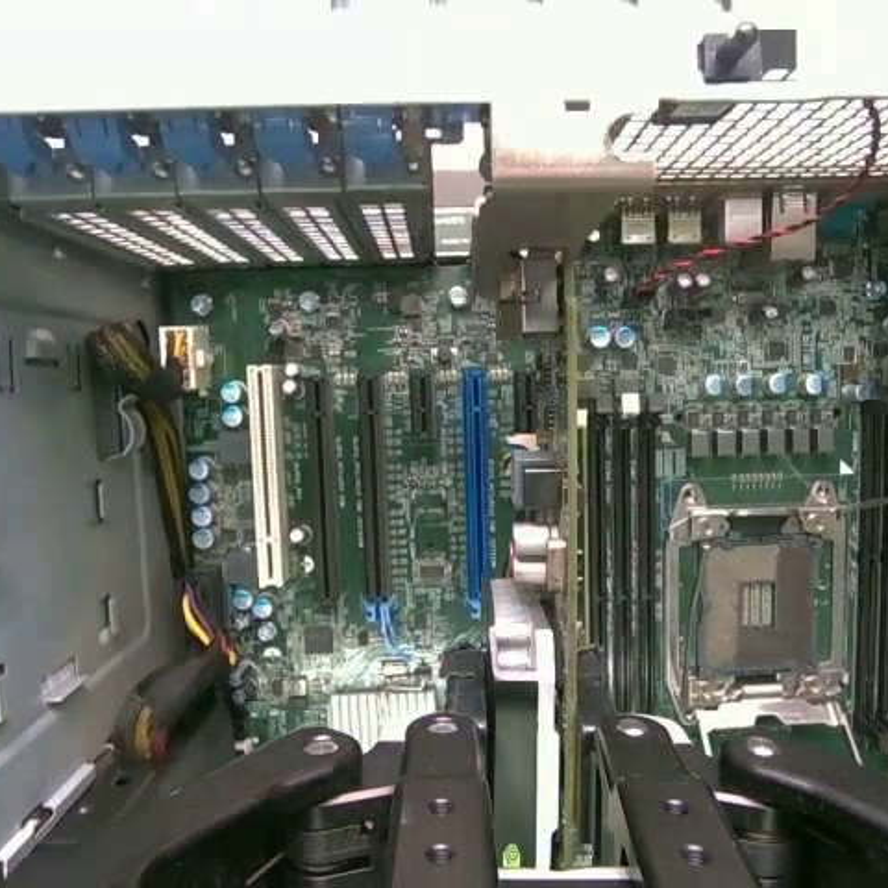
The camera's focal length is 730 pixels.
Operator: What depth would a depth sensor at the camera report for the square processor socket at x=759, y=629 in cm? Just the number.
Robot: 30.4
Operator: gripper aperture needed for the square processor socket at x=759, y=629 in cm? Just the number.
Robot: 4.7
